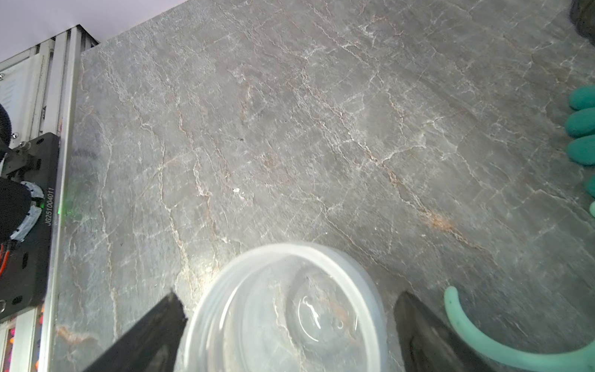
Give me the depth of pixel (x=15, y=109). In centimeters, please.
It's 33.4 cm away.
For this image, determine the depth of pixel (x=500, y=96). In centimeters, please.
Estimated at 22.4 cm.
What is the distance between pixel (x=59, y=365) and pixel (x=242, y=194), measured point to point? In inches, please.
Approximately 8.0 in.
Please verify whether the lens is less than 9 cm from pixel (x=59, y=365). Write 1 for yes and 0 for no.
0
